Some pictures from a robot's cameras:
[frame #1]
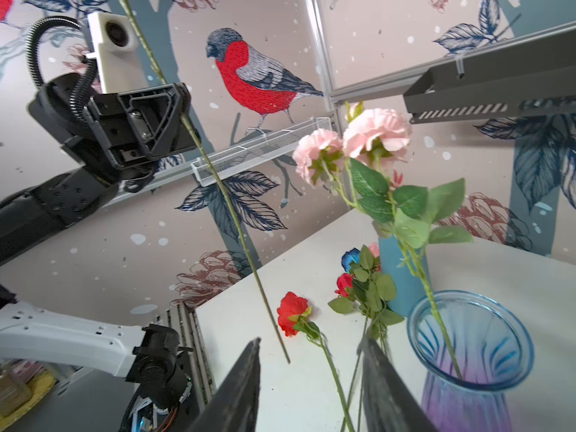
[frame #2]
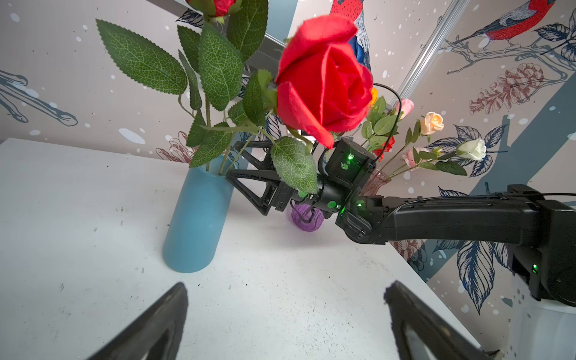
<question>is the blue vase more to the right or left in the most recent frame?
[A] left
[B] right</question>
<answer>[A]</answer>
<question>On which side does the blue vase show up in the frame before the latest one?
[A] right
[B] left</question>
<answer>[A]</answer>
